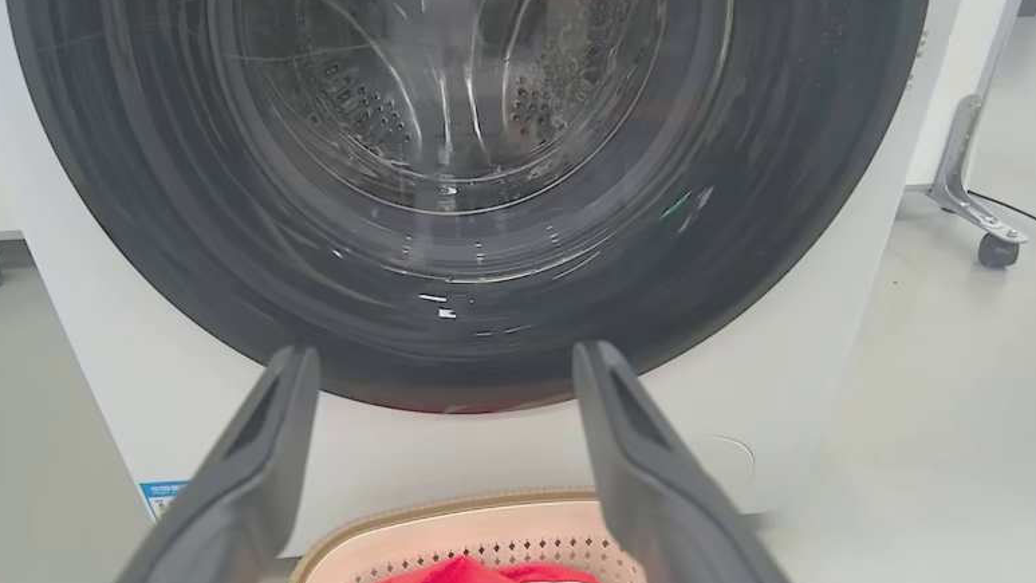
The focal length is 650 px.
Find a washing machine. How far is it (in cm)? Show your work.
Location: (437, 50)
Edge pixels: (3, 164), (905, 164)
Size in the image = 905 - 3 = 902 px
True size: about 55.1 cm
Depth = focal length * true size / size in the image = 650 * 55.1 / 902 = 39.7 cm
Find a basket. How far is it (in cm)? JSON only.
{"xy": [532, 526], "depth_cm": 48.2}
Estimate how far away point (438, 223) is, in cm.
44.9
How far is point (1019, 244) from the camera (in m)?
1.035
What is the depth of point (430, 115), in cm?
41.9
